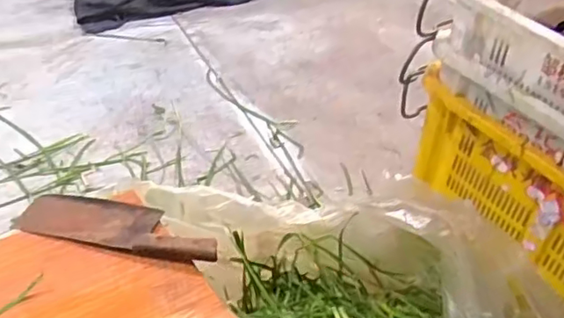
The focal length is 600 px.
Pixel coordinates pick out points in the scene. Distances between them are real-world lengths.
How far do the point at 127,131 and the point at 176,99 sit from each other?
0.221 meters

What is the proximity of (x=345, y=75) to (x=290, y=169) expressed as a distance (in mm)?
612

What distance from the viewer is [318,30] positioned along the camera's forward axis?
7.229ft

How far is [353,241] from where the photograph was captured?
4.189ft

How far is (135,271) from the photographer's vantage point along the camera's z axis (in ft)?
2.543

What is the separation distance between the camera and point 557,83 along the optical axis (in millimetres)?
950

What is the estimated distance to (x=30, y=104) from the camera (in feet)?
5.238

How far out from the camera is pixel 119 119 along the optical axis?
1.589m

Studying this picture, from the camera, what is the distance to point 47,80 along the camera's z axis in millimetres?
1707

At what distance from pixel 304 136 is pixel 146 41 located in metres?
0.689

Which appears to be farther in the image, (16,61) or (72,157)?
(16,61)

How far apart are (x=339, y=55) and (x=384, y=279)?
3.667ft

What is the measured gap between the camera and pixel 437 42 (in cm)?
115.5

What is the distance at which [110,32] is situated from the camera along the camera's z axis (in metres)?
1.994

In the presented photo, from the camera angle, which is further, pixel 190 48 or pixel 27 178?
pixel 190 48

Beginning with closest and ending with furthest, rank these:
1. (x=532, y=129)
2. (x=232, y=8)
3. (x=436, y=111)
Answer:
(x=532, y=129) → (x=436, y=111) → (x=232, y=8)

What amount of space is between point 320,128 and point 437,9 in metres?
0.646

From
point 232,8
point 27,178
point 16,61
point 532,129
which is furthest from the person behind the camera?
point 232,8

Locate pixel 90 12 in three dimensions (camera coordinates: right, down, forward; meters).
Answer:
(-0.656, -0.503, 2.035)

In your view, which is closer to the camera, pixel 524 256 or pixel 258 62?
pixel 524 256

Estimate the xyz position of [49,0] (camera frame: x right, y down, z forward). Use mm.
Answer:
(-858, -586, 2183)

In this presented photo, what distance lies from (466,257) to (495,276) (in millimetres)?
85

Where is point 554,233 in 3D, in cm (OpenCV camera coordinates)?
(45.5, 12.4, 101.8)
